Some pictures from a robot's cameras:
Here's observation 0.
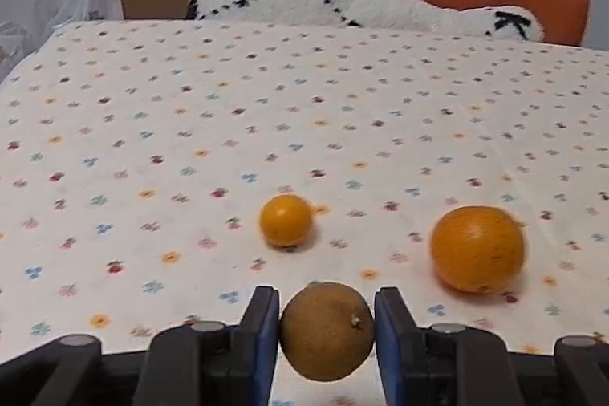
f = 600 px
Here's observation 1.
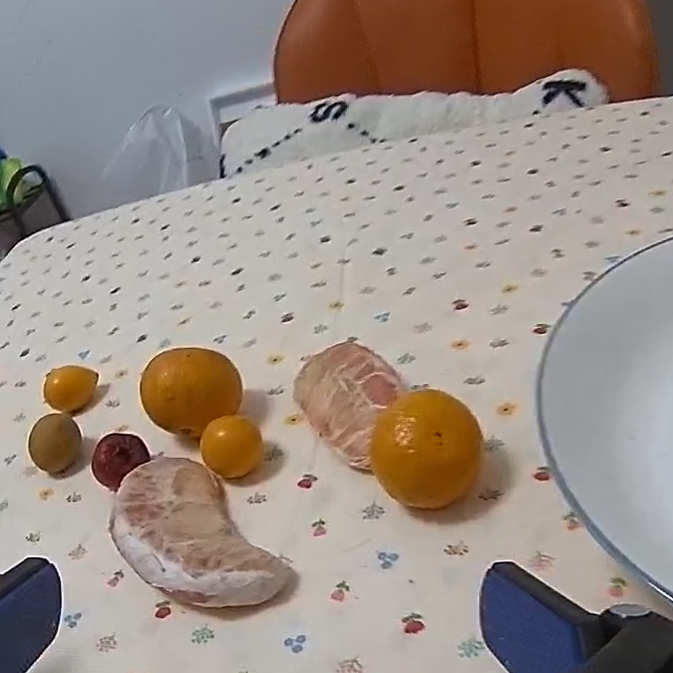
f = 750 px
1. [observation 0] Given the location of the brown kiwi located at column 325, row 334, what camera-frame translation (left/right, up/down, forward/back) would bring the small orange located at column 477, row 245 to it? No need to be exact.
2 inches left; 0 inches down; 4 inches back
